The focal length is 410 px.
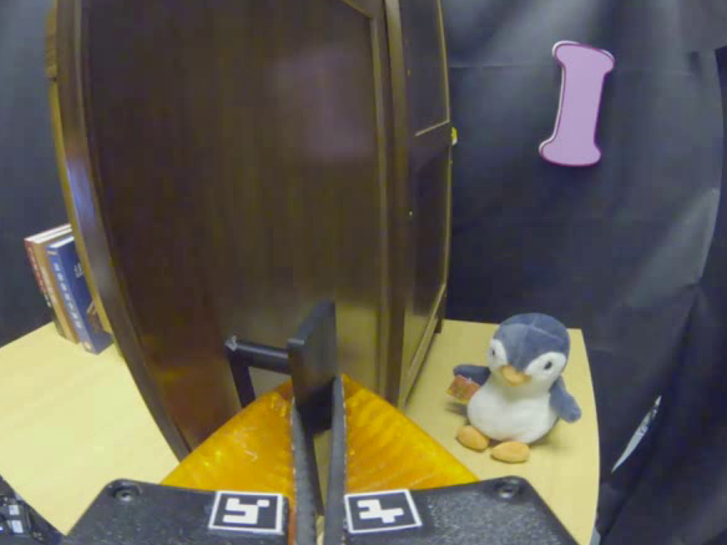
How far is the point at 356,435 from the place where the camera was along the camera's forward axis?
11.0 centimetres

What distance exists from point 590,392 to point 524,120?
2.022 ft

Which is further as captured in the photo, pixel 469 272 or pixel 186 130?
pixel 469 272

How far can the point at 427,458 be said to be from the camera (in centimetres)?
9.5

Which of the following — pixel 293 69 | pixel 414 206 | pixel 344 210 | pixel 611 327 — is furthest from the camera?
pixel 611 327

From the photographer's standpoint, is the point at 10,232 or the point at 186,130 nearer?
the point at 186,130

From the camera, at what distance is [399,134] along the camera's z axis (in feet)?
1.039

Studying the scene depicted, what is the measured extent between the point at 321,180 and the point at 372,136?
0.102 meters

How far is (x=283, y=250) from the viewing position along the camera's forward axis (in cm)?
19.1

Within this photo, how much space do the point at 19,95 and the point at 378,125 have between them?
4.247 ft

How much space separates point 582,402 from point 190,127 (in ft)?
2.196

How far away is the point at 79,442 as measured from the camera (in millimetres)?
455

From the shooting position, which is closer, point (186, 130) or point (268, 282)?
point (186, 130)

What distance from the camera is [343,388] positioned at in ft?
0.456

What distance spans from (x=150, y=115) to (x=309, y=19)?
0.133 m

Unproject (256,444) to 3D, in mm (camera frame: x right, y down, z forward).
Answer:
(-29, 57, 101)

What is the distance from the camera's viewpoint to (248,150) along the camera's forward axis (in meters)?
0.153

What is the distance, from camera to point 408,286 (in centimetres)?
40.0

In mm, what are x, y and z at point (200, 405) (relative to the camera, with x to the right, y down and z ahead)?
(-64, 64, 145)

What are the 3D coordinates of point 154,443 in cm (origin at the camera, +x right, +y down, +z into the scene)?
(-30.1, 30.5, 48.8)

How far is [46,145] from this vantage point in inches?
34.05

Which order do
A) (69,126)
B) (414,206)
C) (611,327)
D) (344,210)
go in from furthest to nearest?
(611,327) → (414,206) → (344,210) → (69,126)

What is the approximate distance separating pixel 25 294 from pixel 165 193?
137.8cm
